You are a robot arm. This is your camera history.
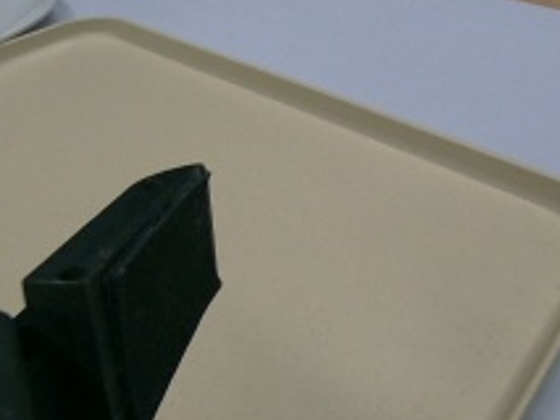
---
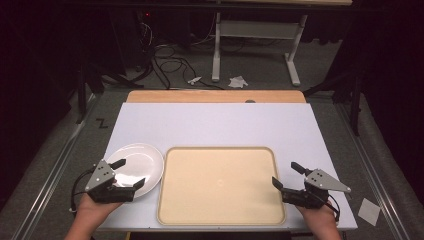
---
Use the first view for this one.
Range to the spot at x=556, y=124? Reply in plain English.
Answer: I'd say 286 mm.
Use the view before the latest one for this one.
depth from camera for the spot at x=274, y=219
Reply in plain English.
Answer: 251 mm from the camera.
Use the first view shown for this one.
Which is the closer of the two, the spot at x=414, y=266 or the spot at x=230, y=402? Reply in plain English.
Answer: The spot at x=230, y=402 is the nearer one.
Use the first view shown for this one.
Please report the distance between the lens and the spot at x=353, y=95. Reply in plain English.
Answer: 327 mm, roughly.
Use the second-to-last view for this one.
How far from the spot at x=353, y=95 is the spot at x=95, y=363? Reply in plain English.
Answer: I get 277 mm.
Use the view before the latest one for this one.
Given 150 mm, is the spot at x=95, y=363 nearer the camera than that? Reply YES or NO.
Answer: YES
